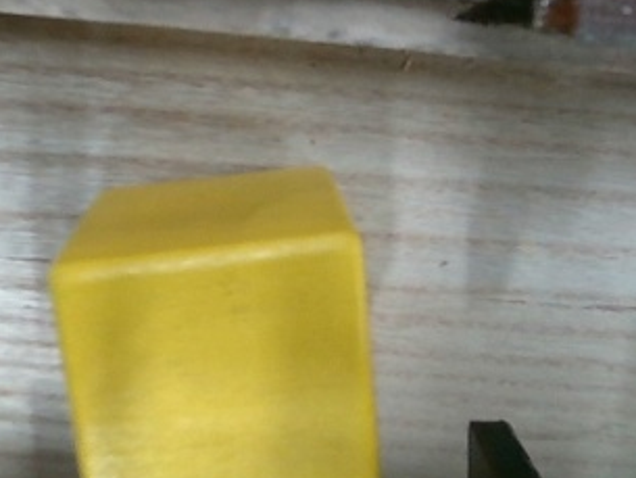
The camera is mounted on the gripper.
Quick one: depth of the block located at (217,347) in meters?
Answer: 0.125 metres
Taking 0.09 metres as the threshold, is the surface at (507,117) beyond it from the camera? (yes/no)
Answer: yes
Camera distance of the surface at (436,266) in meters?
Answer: 0.181 metres
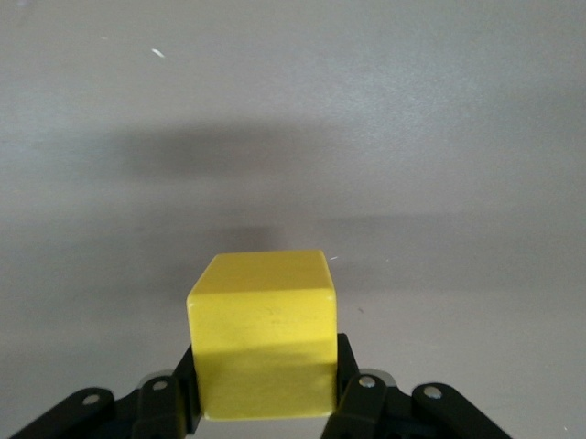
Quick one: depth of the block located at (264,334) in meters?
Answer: 0.117 metres
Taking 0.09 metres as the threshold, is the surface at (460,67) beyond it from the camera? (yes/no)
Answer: yes
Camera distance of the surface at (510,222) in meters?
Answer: 0.225 metres
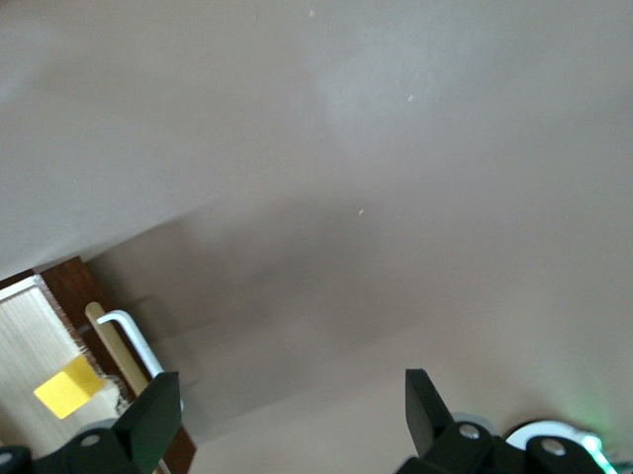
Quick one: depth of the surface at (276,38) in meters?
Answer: 0.512 metres
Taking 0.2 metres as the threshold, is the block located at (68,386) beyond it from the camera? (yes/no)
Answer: yes
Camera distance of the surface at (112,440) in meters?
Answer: 0.103 metres
